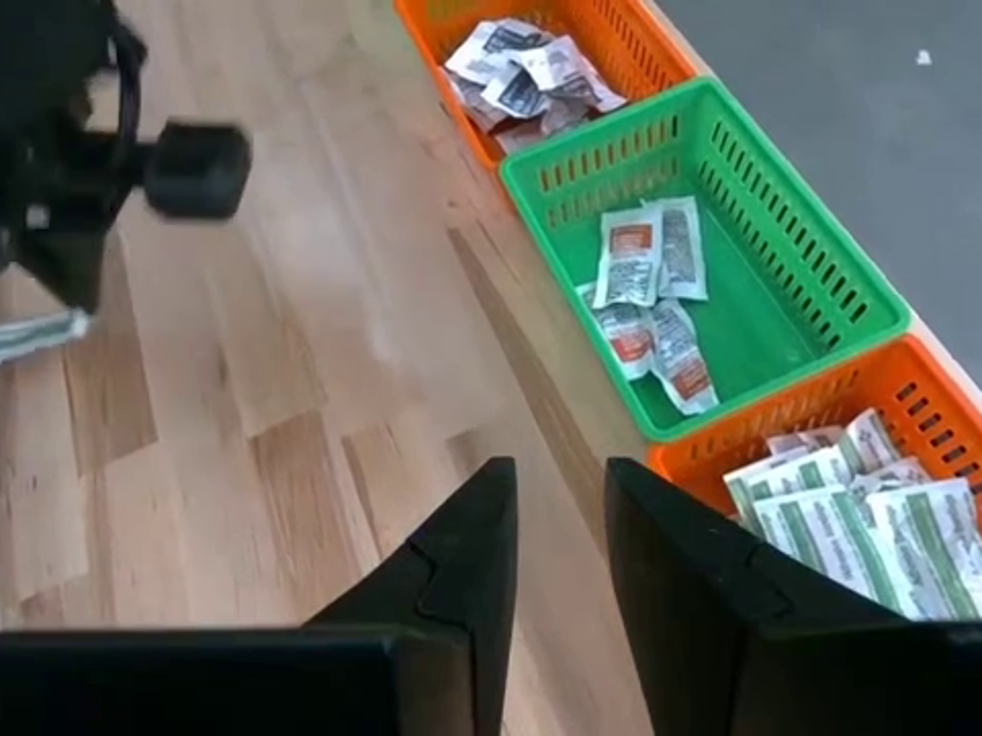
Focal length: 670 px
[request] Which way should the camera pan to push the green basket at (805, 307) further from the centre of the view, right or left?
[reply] Left.
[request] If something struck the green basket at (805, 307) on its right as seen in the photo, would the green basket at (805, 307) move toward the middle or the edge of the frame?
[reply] The middle.
